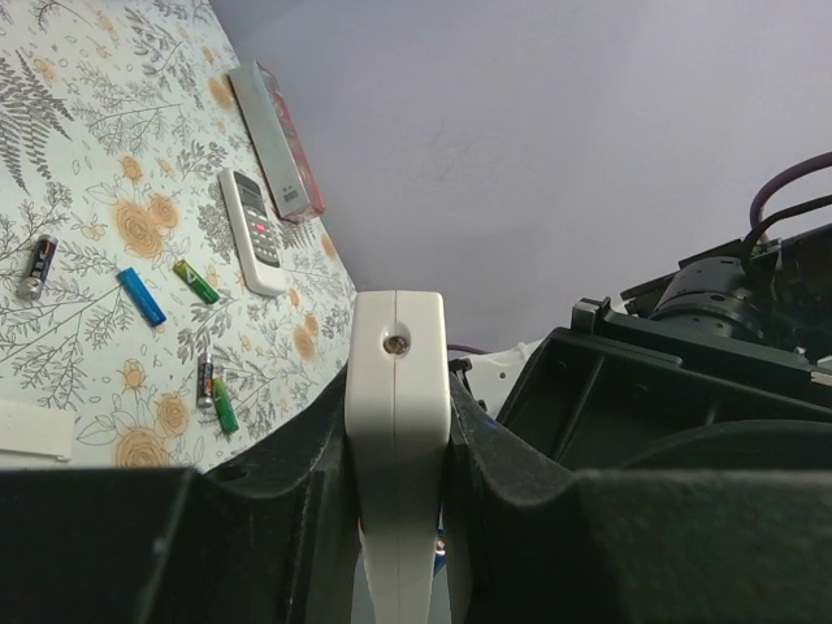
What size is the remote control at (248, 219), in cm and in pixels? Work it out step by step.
Real size ≈ 13.1 cm
Edge pixels: (235, 171), (270, 295)
Size in pixels = sqrt((270 - 235)^2 + (295 - 171)^2) = 129 px
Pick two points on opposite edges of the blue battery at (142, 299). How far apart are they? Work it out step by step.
Real size ≈ 4.2 cm
Edge pixels: (124, 271), (159, 324)
Size in pixels = sqrt((159 - 124)^2 + (324 - 271)^2) = 64 px
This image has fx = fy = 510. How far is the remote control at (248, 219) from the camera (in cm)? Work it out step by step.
Depth = focal length * real size / size in pixels = 510 * 13.1 / 129 = 51.8 cm
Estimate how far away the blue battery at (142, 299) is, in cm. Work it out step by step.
Depth = focal length * real size / size in pixels = 510 * 4.2 / 64 = 33.5 cm
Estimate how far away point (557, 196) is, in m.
0.732
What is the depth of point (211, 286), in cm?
43.7
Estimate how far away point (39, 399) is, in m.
0.262
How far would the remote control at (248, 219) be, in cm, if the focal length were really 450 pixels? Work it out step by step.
Depth = focal length * real size / size in pixels = 450 * 13.1 / 129 = 45.7 cm
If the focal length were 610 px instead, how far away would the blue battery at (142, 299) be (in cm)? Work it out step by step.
Depth = focal length * real size / size in pixels = 610 * 4.2 / 64 = 40.0 cm
